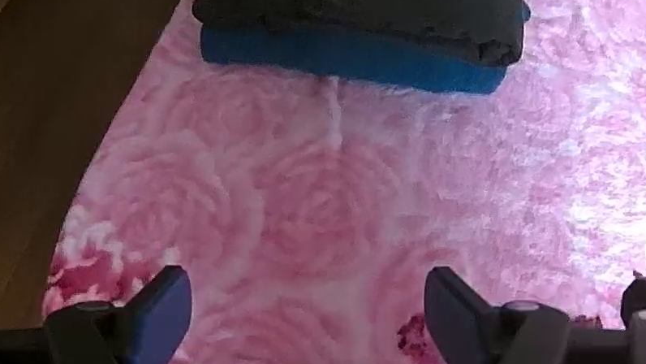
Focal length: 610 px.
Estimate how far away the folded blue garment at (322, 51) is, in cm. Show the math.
Actual span ≈ 28.8 cm
Edges: (199, 35), (504, 76)
Apparent span = sqrt((504 - 199)^2 + (76 - 35)^2) = 308 px
Depth = focal length * actual span / apparent span = 610 * 28.8 / 308 = 57.0 cm
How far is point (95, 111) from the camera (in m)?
1.167
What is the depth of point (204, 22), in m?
0.560
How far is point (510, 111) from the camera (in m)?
0.580
